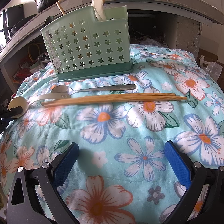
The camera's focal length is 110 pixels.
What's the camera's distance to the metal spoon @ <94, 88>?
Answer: 0.173 m
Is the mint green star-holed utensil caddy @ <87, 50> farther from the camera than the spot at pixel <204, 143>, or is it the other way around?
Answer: The mint green star-holed utensil caddy @ <87, 50>
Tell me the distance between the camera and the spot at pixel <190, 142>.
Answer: 0.085 m
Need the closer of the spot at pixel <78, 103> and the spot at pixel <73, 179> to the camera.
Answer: The spot at pixel <73, 179>
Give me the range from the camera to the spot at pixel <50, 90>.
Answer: 0.204 m
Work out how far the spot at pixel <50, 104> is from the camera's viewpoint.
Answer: 0.164 m
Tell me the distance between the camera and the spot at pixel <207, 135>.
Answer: 0.083 m
